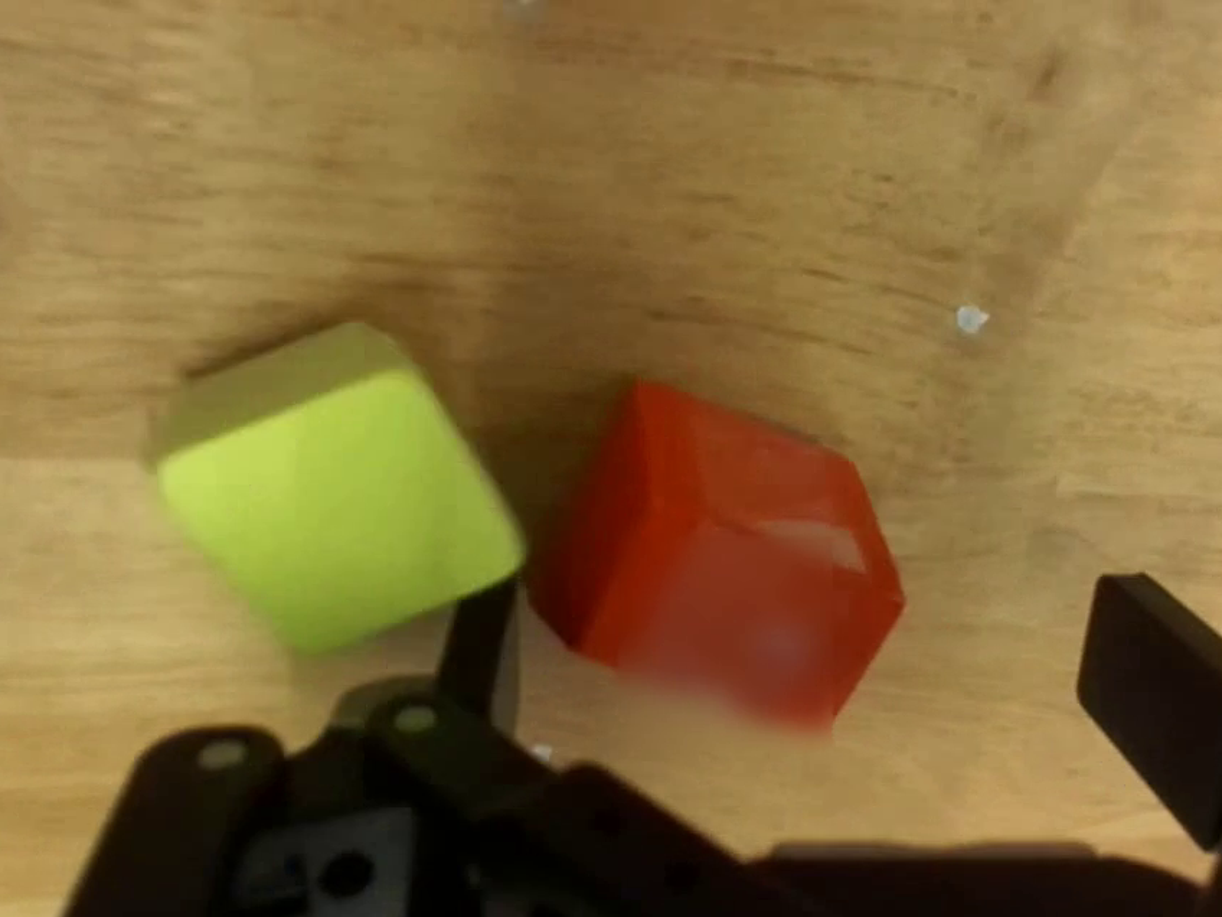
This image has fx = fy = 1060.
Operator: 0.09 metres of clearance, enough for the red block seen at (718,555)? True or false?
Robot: True.
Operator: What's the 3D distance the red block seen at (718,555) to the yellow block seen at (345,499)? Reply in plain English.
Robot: About 0.046 metres.
